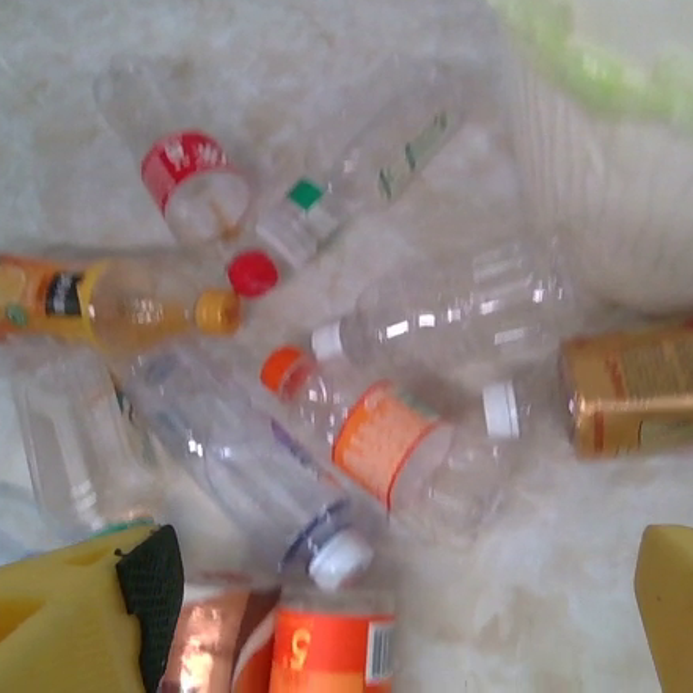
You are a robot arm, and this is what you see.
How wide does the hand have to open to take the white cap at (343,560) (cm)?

I'd put it at 2.1 centimetres.

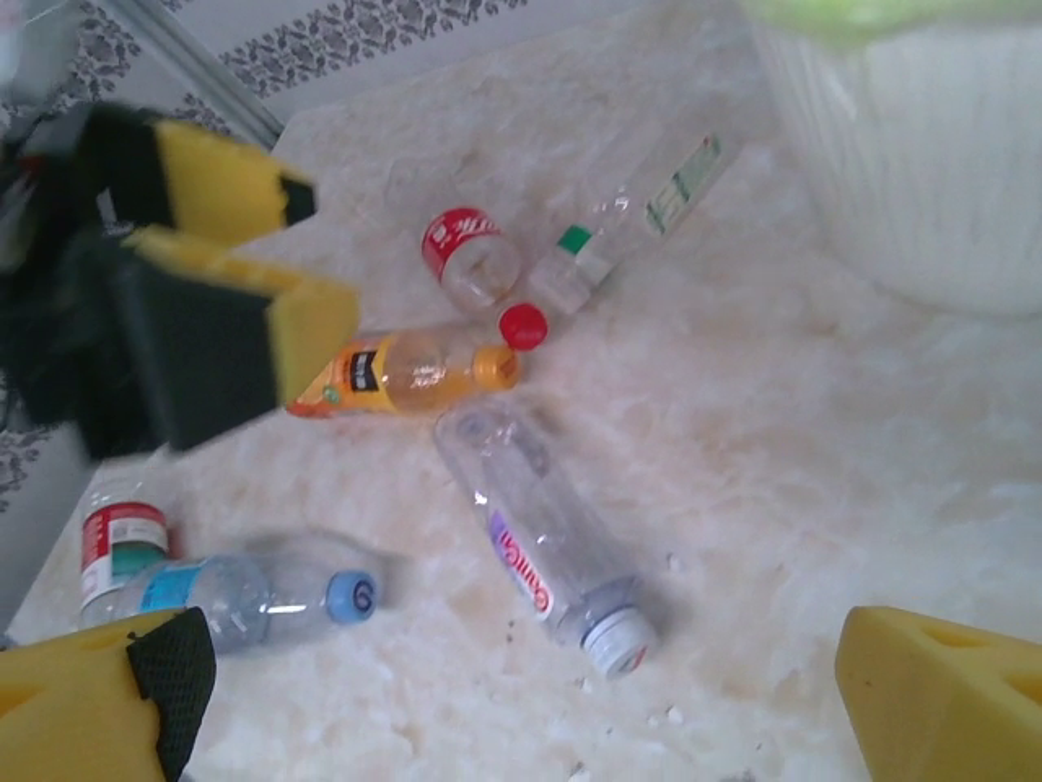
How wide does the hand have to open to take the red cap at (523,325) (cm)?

I'd put it at 3.0 centimetres.

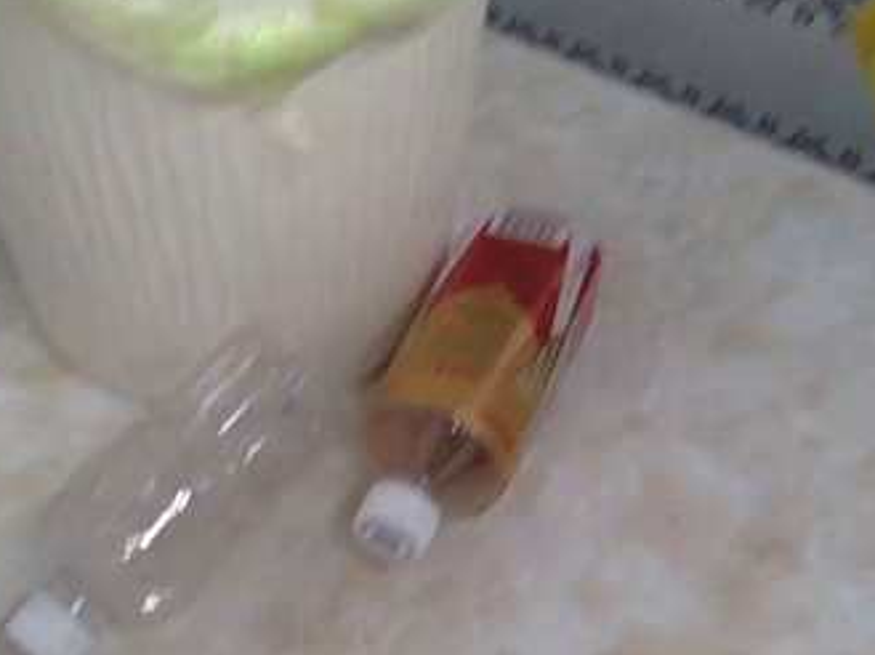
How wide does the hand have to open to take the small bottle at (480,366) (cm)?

I'd put it at 6.3 centimetres.

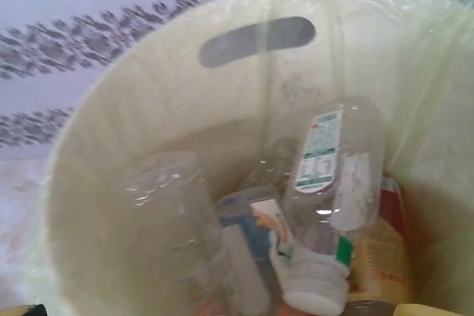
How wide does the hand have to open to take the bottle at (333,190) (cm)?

I'd put it at 6.9 centimetres.

